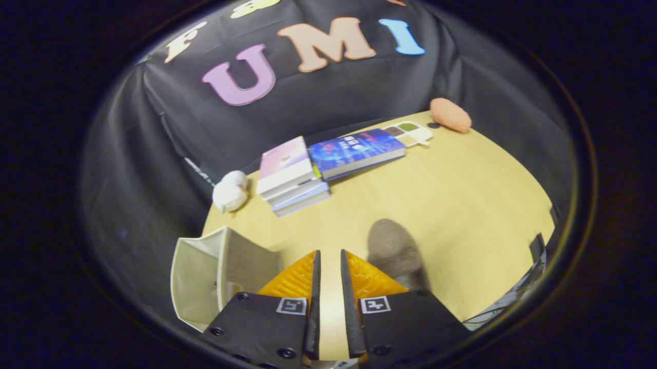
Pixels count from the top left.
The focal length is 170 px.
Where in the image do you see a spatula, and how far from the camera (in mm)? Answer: Not in view
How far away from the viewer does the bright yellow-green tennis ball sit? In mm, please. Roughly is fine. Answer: Can't see any bright yellow-green tennis ball
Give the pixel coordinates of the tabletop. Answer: (462, 205)
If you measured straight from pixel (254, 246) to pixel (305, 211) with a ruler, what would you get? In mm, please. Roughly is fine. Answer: 191 mm
